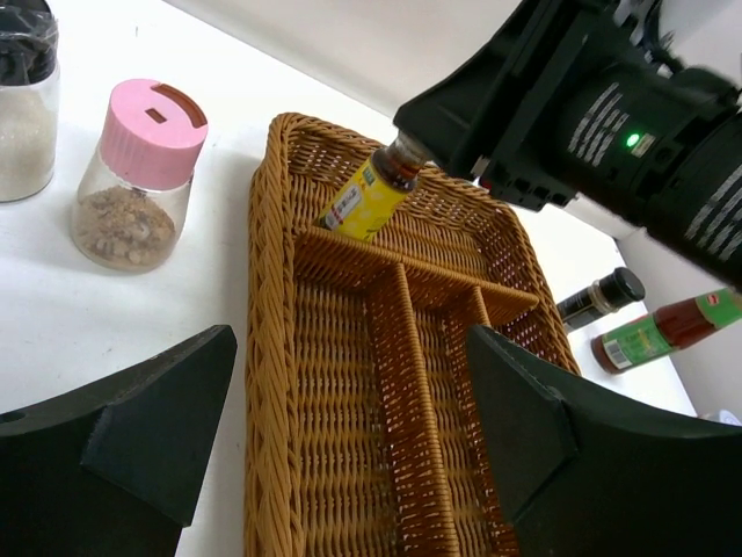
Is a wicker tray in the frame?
Yes

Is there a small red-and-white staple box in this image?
No

